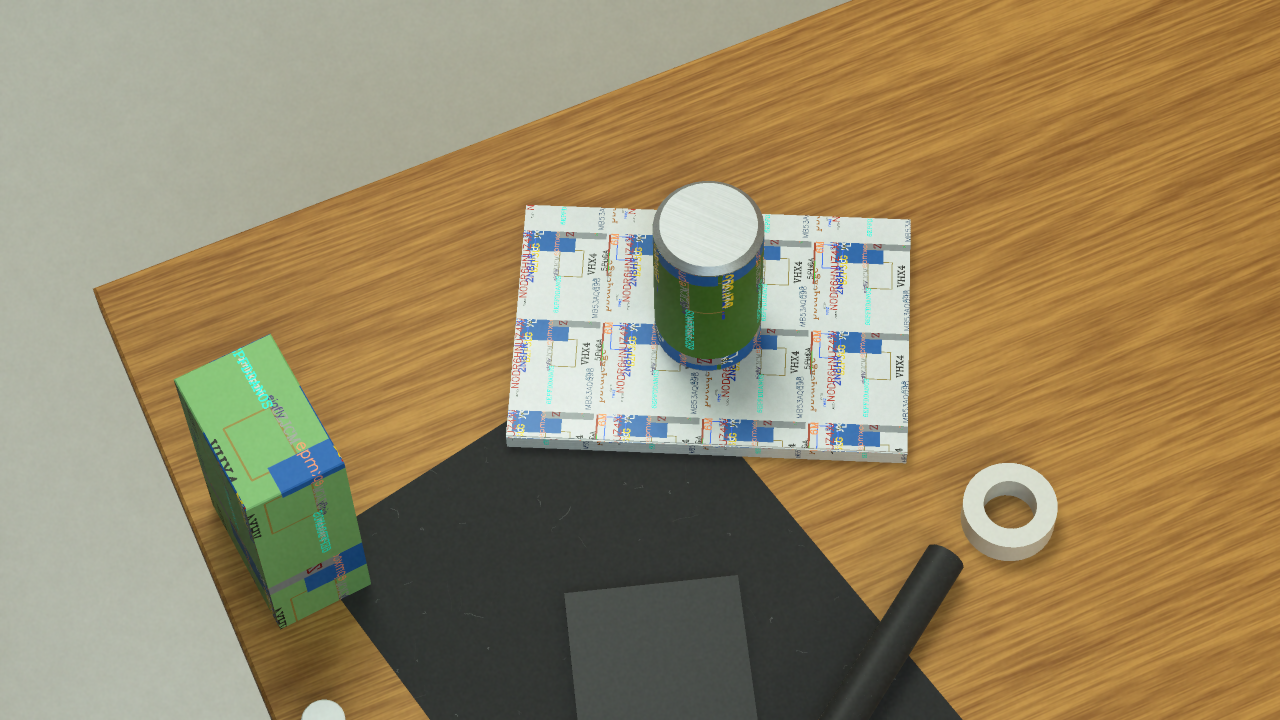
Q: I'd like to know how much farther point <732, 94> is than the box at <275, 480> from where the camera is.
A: 1.0 feet
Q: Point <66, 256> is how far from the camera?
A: 9.2 feet
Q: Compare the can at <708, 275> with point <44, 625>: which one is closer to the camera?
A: the can at <708, 275>
